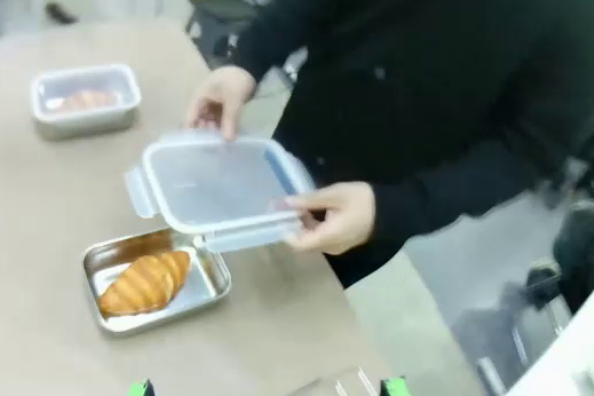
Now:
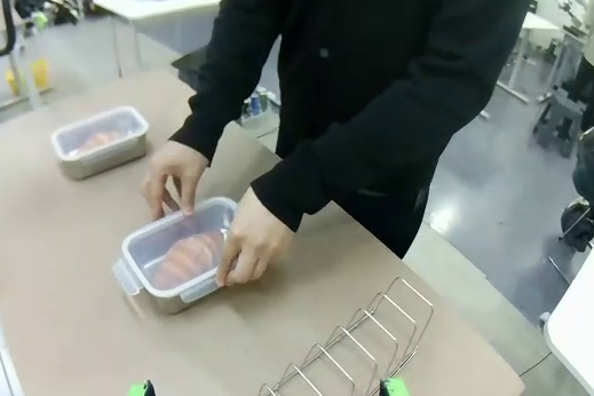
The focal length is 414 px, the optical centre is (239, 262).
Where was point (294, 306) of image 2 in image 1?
[246, 358]
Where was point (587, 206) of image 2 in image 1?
[557, 272]
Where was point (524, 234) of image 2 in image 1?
[486, 273]
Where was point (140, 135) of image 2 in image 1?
[128, 108]
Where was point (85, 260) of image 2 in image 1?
[39, 248]
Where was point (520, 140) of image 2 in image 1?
hidden
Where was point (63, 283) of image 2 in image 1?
[12, 270]
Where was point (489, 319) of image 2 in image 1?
[427, 349]
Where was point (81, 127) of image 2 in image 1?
[68, 77]
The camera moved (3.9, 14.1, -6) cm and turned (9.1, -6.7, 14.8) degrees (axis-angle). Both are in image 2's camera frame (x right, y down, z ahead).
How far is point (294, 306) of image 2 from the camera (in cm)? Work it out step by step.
Match in image 1: (246, 358)
Lens distortion: small
Without the rotation = (246, 358) rotated by (-9.1, 6.7, -14.8) degrees = (331, 420)
Parallax in y = 420 - 306 = 114 px
Pixels from centre = 420 - 262 = 158 px
Depth = (focal length * move down - pixels from centre * move ahead) / parallax = (414 * 14.1 - 158 * (-6)) / 114 = (5837.4 - (-948)) / 114 = 6785.4 / 114 = 59.5 cm
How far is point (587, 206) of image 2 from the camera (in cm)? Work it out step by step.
Match in image 1: (557, 272)
Lens distortion: too large to triangulate
Depth: about 152.4 cm
